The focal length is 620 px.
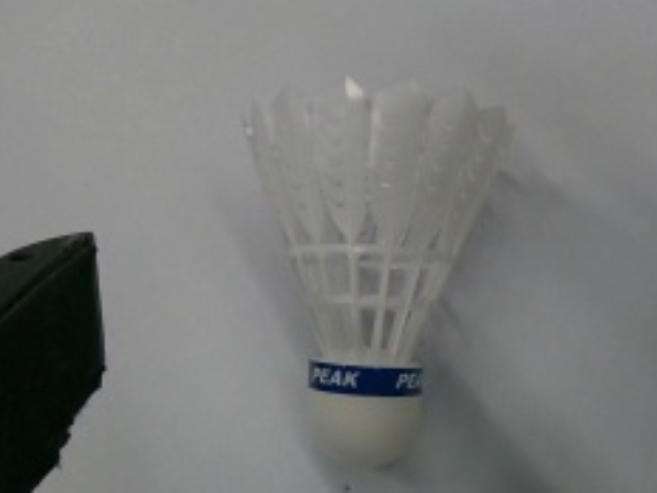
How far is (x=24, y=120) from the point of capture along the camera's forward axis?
22.0 centimetres

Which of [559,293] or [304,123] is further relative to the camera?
[559,293]

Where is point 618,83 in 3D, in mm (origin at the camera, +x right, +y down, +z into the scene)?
(80, -45, 167)

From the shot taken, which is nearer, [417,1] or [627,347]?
[627,347]

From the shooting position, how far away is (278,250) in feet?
0.577

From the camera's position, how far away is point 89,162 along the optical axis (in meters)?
0.206

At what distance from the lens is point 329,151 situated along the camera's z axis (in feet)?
0.410

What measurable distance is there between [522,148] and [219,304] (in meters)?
0.095

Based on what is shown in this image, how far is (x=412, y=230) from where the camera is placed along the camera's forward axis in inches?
5.00

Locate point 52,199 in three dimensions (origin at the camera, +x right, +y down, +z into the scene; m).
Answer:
(-0.092, -0.016, 0.204)

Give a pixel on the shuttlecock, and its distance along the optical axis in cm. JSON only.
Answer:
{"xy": [375, 281], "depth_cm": 12.9}

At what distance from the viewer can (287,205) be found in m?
0.134

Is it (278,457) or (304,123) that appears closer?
(304,123)

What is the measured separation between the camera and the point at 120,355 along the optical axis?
0.177 metres

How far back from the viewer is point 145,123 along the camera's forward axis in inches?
8.06

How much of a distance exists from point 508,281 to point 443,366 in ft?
0.088

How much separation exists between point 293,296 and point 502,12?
107 millimetres
